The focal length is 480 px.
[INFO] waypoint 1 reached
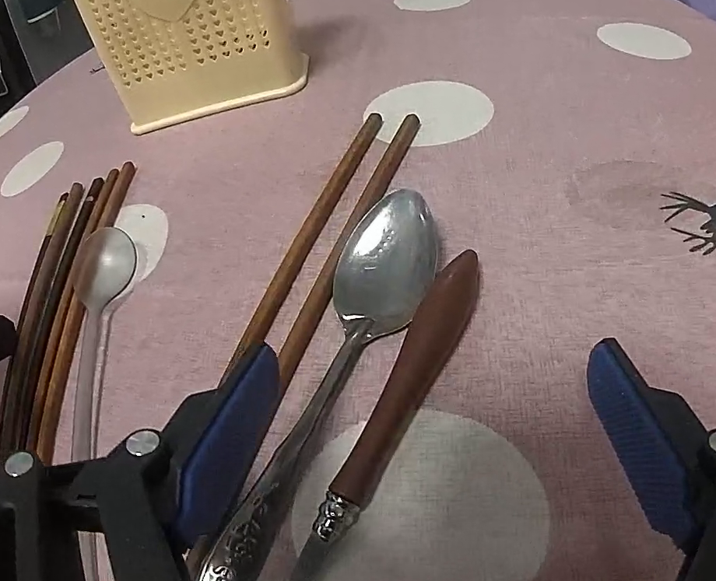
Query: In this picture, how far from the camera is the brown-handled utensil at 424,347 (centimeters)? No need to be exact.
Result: Approximately 15 cm
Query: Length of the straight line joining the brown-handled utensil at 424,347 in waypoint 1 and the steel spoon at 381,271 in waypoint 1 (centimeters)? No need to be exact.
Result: Approximately 3 cm
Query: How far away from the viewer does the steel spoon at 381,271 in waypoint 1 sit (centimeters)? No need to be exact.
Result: Approximately 16 cm
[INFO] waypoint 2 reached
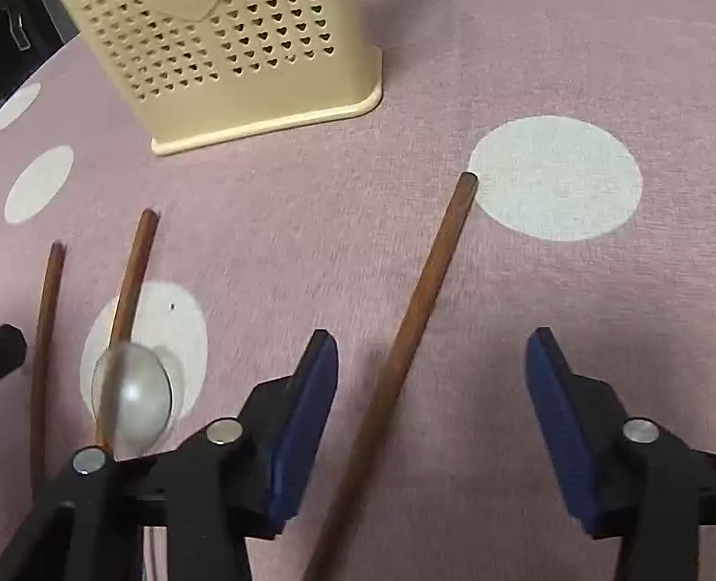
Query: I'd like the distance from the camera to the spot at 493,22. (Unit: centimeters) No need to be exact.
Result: Approximately 24 cm
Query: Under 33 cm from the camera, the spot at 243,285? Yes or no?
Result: Yes
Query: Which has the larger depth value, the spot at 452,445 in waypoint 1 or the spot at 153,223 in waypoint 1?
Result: The spot at 153,223 in waypoint 1
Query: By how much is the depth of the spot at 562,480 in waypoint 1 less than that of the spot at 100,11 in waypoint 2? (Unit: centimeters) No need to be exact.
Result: 5 cm
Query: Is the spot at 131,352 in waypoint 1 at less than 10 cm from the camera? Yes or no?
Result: No
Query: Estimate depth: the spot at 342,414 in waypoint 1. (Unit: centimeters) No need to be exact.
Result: Approximately 15 cm
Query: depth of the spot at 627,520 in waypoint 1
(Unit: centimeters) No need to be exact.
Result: Approximately 11 cm
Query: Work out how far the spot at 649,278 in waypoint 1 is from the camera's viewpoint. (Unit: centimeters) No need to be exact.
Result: Approximately 15 cm
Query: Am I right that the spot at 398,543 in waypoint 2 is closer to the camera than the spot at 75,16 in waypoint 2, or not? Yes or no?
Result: Yes
